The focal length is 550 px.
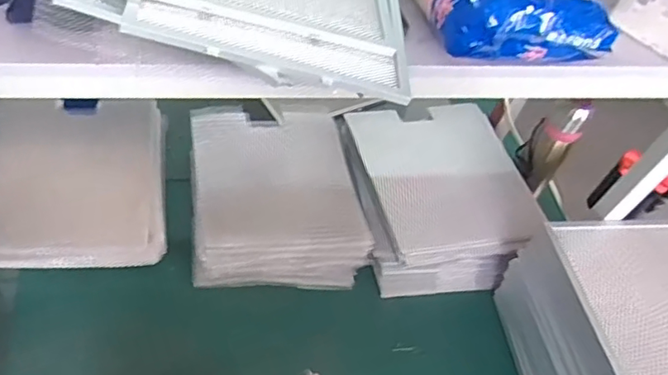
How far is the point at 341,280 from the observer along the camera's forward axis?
3.140 ft

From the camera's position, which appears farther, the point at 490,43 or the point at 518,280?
the point at 518,280

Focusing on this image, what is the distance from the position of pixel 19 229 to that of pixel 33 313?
138 millimetres

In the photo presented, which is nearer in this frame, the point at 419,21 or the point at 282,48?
the point at 282,48

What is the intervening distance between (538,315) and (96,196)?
717 mm

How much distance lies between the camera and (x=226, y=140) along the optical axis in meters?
0.98

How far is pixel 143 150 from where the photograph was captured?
90.6 centimetres

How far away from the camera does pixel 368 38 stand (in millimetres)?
601

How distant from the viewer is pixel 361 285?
3.174 ft

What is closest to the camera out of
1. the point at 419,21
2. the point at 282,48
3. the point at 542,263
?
the point at 282,48

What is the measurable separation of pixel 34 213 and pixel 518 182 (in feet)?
2.76

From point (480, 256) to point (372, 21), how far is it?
50.3 cm

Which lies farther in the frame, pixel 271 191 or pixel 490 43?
pixel 271 191

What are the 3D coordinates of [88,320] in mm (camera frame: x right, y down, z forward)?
(-410, 222, 850)

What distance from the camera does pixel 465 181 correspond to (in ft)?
3.71

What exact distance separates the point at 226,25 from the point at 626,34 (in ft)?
1.67

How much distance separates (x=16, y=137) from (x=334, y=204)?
0.56 meters

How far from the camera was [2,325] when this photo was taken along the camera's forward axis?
769 mm

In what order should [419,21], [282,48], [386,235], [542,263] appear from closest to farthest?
1. [282,48]
2. [419,21]
3. [542,263]
4. [386,235]

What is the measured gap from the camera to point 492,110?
1151 mm

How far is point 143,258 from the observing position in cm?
83.2

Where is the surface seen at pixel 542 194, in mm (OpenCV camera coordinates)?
(410, 19, 1180)

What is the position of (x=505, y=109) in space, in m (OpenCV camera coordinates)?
(0.321, -0.146, 1.135)
